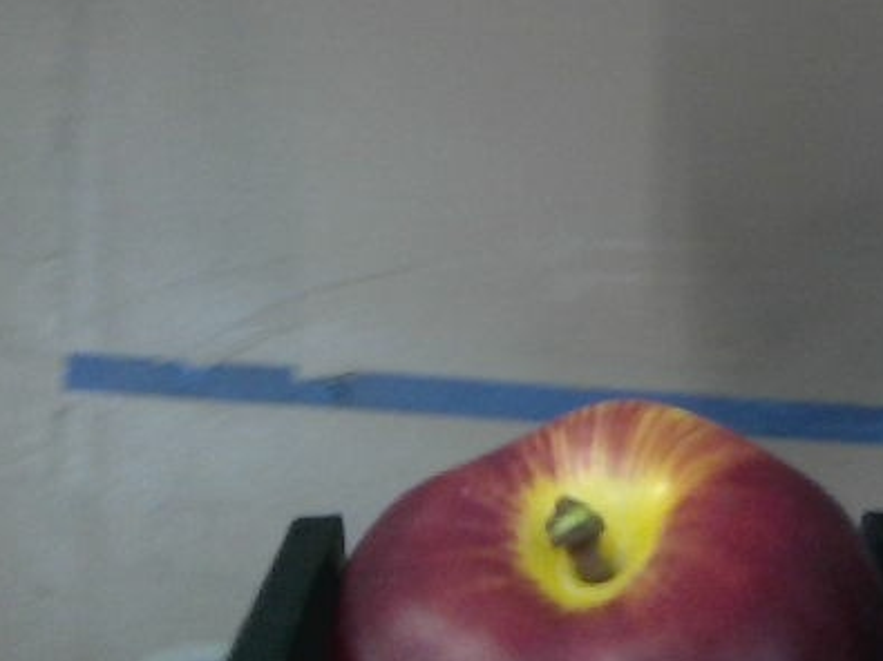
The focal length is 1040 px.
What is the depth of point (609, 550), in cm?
13.7
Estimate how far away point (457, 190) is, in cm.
25.3
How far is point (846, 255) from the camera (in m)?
0.250
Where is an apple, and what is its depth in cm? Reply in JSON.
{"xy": [631, 559], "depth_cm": 13.5}
